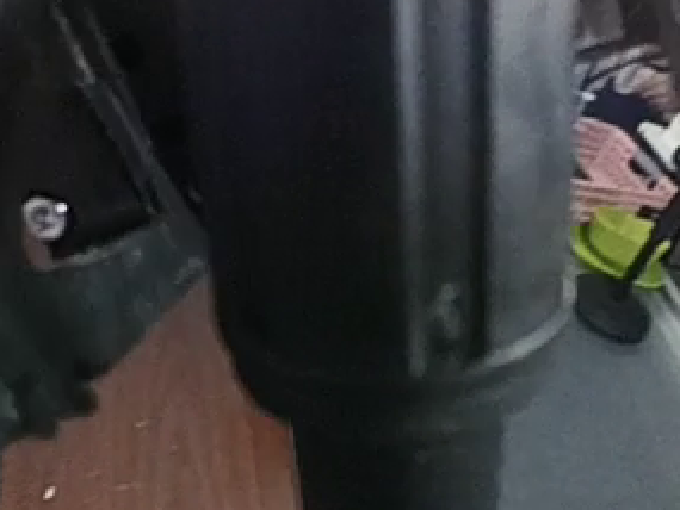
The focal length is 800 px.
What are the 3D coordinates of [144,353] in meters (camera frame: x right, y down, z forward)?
(-0.160, 0.079, 0.639)

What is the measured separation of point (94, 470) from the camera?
0.535m

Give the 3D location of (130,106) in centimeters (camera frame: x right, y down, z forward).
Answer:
(-2.9, -2.0, 10.6)

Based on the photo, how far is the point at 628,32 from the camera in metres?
0.124

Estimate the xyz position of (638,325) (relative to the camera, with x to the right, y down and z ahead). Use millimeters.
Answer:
(352, 82, 902)

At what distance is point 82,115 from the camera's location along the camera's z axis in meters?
0.097

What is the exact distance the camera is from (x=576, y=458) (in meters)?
0.705

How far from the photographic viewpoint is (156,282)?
0.091m

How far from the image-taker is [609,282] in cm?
94.9

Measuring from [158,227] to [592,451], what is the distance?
699 millimetres

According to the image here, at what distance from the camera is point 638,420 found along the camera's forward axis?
0.779 metres

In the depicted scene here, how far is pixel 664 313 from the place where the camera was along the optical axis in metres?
0.972

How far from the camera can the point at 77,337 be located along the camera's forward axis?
6.5 centimetres
